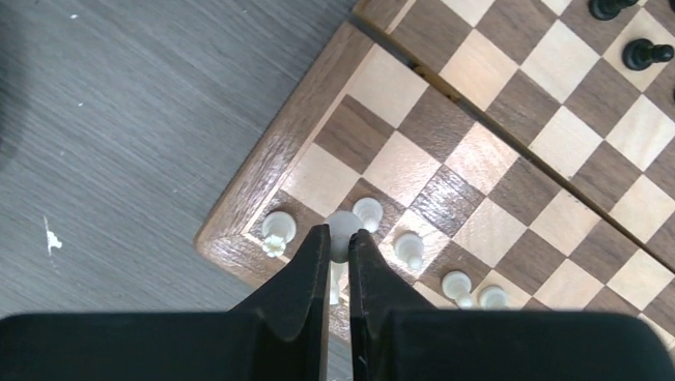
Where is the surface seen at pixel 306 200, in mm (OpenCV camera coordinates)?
(-16, 5, 234)

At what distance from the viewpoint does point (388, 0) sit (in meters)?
0.21

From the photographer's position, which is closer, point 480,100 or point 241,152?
point 480,100

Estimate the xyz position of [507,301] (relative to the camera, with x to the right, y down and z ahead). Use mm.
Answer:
(97, 63, 254)

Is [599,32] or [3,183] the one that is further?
[3,183]

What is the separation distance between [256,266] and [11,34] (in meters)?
0.18

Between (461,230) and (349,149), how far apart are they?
0.247 feet

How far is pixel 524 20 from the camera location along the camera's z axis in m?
0.21

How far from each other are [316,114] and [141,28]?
0.10 metres

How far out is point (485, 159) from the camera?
23.0 cm

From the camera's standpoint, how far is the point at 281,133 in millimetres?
224

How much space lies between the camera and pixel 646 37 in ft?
0.71

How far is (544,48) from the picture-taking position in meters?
0.22

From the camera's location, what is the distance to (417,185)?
0.766ft

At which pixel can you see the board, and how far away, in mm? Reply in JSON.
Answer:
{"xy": [266, 159], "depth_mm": 228}

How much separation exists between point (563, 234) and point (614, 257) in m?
0.04

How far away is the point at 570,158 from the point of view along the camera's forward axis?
0.23 m

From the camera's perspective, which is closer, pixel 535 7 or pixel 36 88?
pixel 535 7
